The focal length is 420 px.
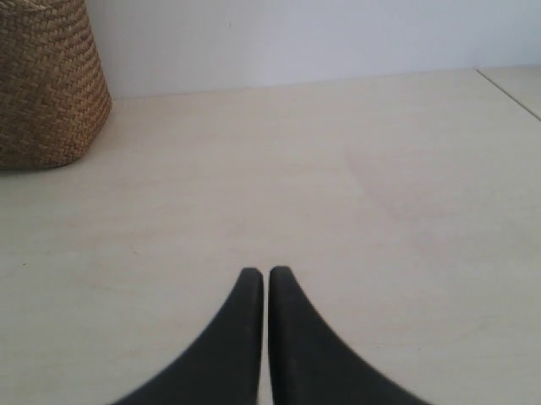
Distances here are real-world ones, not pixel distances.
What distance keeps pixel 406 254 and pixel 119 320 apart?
24.5 centimetres

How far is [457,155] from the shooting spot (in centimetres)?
49.1

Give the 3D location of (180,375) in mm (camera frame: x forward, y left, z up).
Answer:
(66, 14, -30)

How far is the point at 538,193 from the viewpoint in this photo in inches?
16.73

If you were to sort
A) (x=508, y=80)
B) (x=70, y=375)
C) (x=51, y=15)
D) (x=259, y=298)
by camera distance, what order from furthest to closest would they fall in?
(x=508, y=80)
(x=51, y=15)
(x=70, y=375)
(x=259, y=298)

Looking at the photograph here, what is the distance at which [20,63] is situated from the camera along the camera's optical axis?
44.1 centimetres

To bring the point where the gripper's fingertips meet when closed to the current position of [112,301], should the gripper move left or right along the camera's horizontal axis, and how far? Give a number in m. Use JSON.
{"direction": "left", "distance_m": 0.129}

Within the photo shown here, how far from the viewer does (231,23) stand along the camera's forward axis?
635 mm

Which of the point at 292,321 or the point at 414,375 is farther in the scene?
the point at 414,375

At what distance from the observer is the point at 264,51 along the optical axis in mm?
664

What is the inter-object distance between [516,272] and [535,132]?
0.261 metres

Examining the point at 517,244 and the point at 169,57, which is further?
the point at 169,57

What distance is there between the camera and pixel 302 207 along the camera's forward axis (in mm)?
430

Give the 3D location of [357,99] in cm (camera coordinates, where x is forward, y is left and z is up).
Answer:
(63.7, -13.5, 13.3)

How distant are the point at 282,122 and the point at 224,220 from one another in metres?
0.220

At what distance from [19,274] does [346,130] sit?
0.406 metres

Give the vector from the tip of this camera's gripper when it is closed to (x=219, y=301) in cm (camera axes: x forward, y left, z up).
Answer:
(21.8, 4.0, -6.2)

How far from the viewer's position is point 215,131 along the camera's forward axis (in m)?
0.582

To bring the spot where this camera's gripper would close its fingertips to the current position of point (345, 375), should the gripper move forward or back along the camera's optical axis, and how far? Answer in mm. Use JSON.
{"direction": "back", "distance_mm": 53}

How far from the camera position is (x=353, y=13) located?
2.085 ft

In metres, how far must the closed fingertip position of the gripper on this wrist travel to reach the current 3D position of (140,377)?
0.215

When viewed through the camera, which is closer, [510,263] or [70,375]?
[70,375]

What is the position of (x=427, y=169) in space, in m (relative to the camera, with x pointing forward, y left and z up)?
(0.472, -0.178, 0.019)

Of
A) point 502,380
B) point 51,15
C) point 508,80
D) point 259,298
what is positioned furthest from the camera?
point 508,80

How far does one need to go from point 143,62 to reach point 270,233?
410 millimetres

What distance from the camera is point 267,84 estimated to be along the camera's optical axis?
2.291 ft

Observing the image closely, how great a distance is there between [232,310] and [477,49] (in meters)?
0.729
